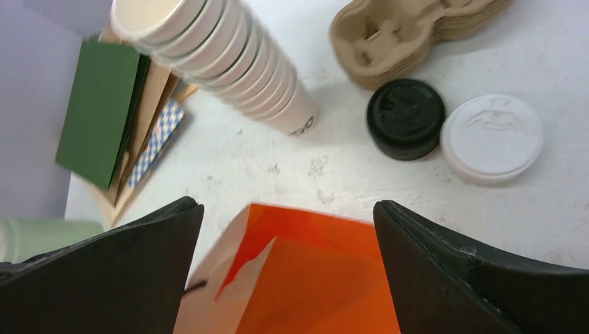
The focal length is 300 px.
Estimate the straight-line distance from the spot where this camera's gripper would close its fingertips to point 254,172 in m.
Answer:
0.335

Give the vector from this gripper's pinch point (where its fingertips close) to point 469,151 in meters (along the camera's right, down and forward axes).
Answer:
(0.185, -0.034, 0.158)

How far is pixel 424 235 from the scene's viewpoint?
0.313ft

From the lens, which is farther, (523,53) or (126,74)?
(126,74)

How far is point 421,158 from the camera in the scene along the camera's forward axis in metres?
0.382

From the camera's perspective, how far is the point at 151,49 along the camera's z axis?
22.9cm

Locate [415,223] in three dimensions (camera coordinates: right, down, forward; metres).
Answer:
(0.043, 0.020, 0.105)

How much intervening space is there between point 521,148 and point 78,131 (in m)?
0.725

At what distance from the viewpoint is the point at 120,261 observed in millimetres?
81

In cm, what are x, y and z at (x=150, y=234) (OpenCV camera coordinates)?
(-4.6, 2.2, 9.8)

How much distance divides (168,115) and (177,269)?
0.473 m

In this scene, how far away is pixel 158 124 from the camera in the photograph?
546 mm

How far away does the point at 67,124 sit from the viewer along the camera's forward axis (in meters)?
0.624

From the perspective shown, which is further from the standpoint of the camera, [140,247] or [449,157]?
[449,157]

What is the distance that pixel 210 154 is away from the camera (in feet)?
1.715

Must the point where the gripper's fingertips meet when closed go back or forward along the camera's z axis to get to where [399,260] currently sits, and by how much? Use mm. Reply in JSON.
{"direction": "back", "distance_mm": 32}

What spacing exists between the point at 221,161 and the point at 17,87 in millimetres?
501

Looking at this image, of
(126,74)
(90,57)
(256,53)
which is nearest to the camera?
(256,53)

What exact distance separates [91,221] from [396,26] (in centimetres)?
65.1

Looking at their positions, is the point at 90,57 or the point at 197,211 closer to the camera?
the point at 197,211

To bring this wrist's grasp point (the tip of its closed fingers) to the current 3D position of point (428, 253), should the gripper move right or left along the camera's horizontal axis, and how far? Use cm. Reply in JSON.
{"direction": "right", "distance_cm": 4.5}

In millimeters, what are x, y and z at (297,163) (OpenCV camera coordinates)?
(8, -5, 452)

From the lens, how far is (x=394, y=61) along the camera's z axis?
1.088ft

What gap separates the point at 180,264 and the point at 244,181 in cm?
36.1

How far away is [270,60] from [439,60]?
0.242m

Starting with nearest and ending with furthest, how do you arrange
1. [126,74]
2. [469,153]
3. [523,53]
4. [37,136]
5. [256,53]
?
[256,53] < [469,153] < [523,53] < [126,74] < [37,136]

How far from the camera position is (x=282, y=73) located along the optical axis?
31.9cm
